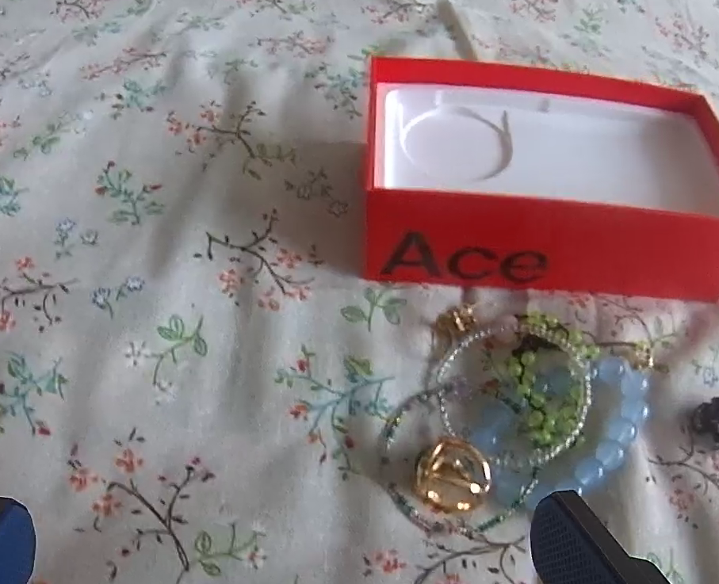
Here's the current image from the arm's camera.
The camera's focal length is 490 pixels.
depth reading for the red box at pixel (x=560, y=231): 22.6 centimetres.
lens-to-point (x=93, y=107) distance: 31.2 centimetres.
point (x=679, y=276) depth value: 24.2 centimetres.
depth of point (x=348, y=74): 33.9 centimetres.
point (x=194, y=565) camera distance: 17.6 centimetres.
